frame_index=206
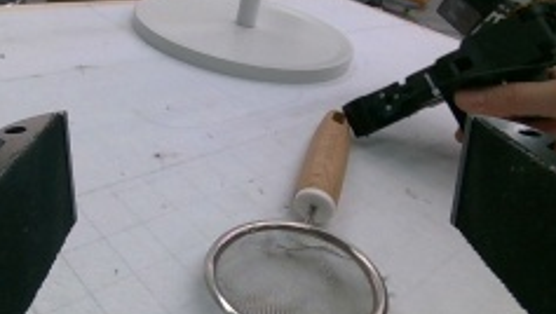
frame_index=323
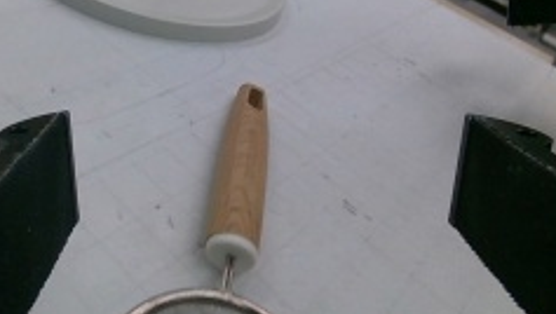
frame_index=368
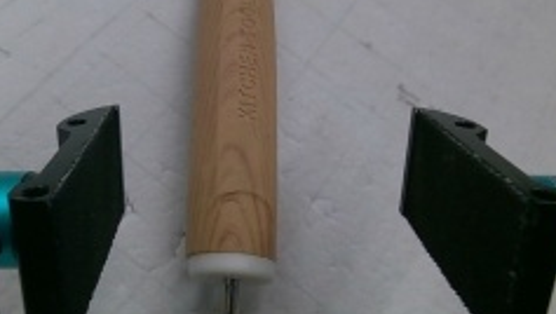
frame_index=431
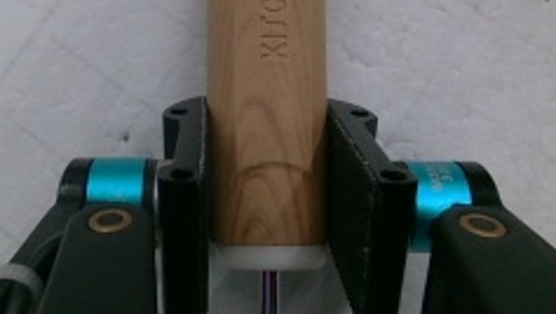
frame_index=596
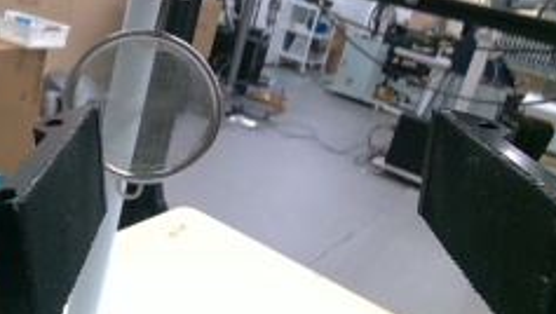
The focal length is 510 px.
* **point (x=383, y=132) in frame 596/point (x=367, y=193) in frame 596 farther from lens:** Point (x=383, y=132) in frame 596
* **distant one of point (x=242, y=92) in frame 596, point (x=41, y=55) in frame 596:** Point (x=242, y=92) in frame 596
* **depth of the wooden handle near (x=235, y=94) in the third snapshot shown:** 5 in
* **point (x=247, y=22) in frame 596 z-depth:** 135 in
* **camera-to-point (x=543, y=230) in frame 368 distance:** 3 in
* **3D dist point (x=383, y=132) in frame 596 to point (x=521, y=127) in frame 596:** 36 in
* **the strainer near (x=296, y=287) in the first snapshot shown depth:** 9 in
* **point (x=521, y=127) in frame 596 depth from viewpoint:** 136 in
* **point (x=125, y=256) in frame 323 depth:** 7 in
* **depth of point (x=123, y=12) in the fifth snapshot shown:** 121 in
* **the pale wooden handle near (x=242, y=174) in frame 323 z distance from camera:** 9 in
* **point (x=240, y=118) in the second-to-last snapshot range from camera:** 3 in
